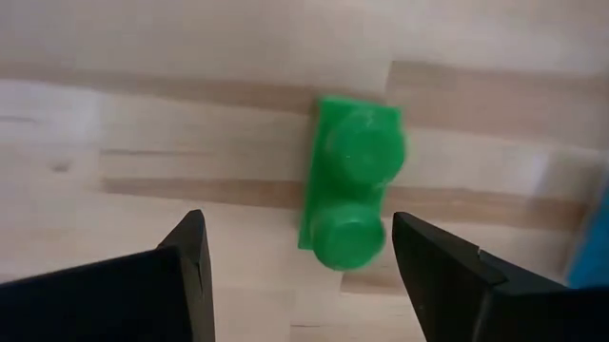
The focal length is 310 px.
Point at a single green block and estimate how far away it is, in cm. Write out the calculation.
Position in the image: (351, 185)
Edge pixels: (307, 179), (385, 189)
Size in the image = √((385 - 307)² + (189 - 179)²) = 79 px
Actual size ≈ 2.9 cm
Depth = focal length × actual size / size in the image = 310 × 2.9 / 79 = 11.4 cm
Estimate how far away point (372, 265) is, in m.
0.156
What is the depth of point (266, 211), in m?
0.143
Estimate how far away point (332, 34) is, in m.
0.124
